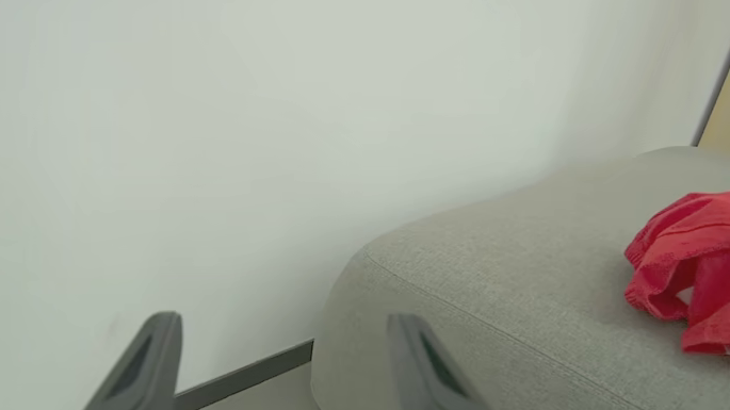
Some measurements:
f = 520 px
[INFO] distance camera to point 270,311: 82 cm
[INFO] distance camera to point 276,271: 80 cm
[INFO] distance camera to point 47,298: 56 cm
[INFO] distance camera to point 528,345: 47 cm
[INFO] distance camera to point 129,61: 56 cm
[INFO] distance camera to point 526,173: 122 cm
